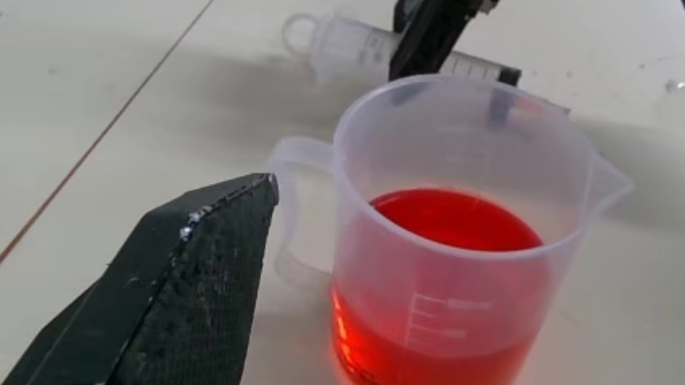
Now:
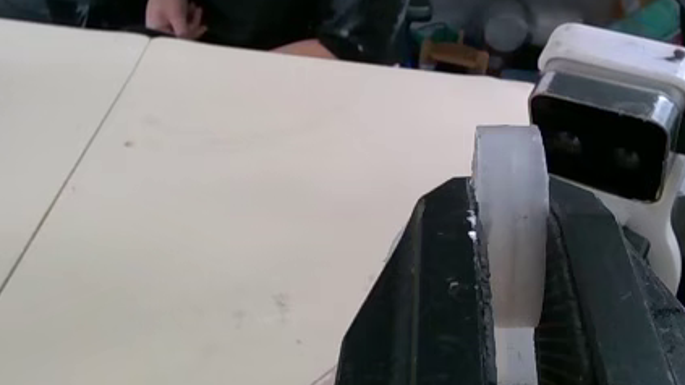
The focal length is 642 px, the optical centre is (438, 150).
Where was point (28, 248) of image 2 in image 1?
[180, 38]
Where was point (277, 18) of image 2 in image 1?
out of view
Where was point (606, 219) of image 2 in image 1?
on the gripper
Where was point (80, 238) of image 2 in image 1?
[221, 37]
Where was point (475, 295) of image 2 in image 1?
on the gripper
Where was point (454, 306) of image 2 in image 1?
on the gripper
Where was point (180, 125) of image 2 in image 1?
out of view
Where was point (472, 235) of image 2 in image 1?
on the gripper
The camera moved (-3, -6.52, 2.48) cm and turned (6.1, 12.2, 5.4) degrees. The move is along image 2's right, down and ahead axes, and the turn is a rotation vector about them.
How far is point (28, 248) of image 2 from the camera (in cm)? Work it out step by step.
Same point in image 1: (180, 38)
Lens distortion: too large to triangulate
Depth ≈ 34.9 cm
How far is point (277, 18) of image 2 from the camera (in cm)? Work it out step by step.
Same point in image 1: out of view, so can't triangulate
Depth ≈ 90.3 cm
